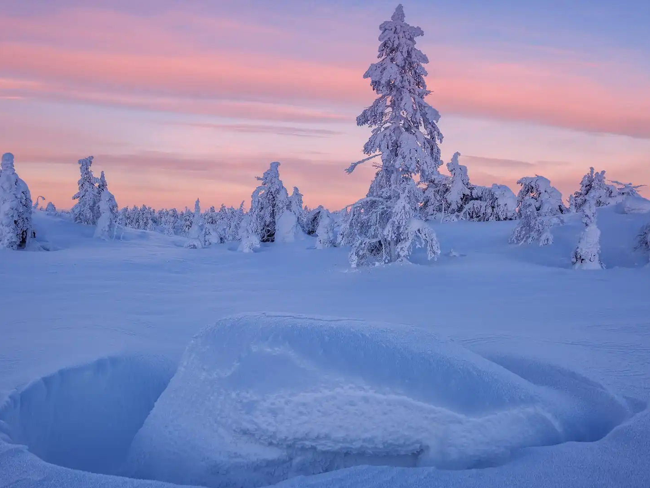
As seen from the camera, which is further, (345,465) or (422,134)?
(422,134)

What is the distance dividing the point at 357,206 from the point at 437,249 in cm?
349

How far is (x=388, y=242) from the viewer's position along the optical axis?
18.3 metres

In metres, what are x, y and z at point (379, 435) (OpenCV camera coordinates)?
(0.45, 1.59, 3.90)

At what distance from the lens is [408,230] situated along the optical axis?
679 inches

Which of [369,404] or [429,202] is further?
[429,202]

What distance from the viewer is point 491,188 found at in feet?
119

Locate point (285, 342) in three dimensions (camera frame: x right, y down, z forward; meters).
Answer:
(-0.37, 0.90, 4.29)

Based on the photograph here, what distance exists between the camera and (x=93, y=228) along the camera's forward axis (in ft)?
119

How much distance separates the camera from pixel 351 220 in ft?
60.3

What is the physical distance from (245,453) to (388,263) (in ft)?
46.3

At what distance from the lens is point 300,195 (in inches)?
1455

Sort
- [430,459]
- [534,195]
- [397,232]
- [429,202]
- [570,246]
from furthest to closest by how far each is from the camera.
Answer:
1. [429,202]
2. [534,195]
3. [570,246]
4. [397,232]
5. [430,459]

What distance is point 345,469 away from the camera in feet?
11.1

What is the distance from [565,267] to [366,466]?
17262mm

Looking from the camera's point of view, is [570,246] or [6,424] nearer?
[6,424]

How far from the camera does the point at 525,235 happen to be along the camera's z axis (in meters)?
22.7

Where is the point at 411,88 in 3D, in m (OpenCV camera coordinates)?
(3.27, -5.88, 17.80)

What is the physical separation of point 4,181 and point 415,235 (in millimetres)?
20968

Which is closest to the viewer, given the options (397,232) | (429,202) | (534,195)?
(397,232)

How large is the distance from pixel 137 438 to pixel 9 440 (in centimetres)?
106

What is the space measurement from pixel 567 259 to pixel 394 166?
8191 mm

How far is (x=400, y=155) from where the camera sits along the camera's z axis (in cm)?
1738
